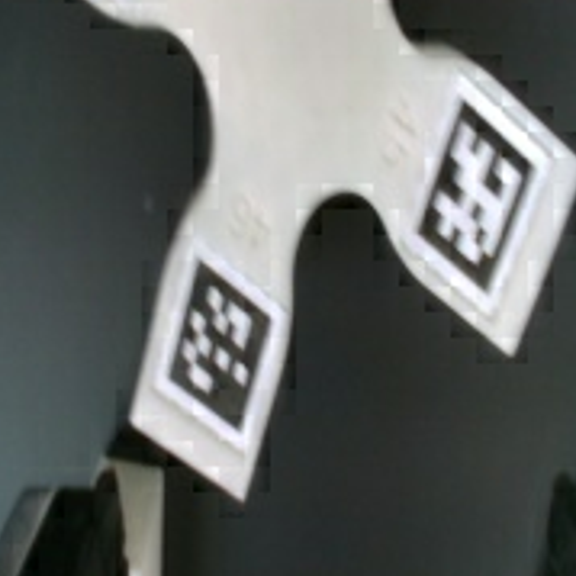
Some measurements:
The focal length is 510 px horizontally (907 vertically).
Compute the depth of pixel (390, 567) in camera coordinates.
~18.7 centimeters
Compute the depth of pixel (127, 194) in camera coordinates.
~16.0 centimeters
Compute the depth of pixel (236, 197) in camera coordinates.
~11.7 centimeters
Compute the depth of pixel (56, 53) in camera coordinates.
~15.1 centimeters
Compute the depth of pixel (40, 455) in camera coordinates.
~18.0 centimeters
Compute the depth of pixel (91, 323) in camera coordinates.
~16.9 centimeters
